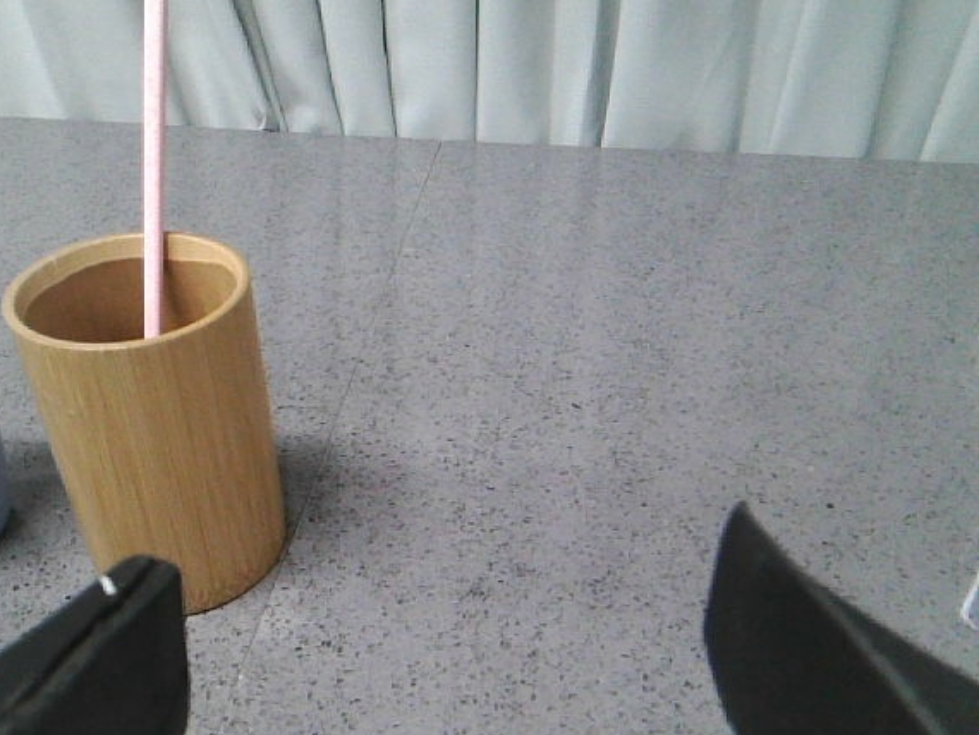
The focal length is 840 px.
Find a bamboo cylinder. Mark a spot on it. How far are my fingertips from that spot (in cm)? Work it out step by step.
Where the fingertips would meet: pixel (445, 610), depth ≈ 11.7 cm
Bamboo cylinder: pixel (160, 425), depth ≈ 28.5 cm
Forward = object depth − fingertip depth = 28.5 − 11.7 = 16.8 cm
Right of the fingertips ≈ -9.1 cm
Down from the fingertips ≈ -1.6 cm
Total distance = √(forward² + right² + down²) = √(16.8² + (-9.1)² + (-1.6)²) = 19.2 cm
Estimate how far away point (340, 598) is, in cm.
34.7
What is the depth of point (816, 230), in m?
0.599
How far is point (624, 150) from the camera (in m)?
0.720
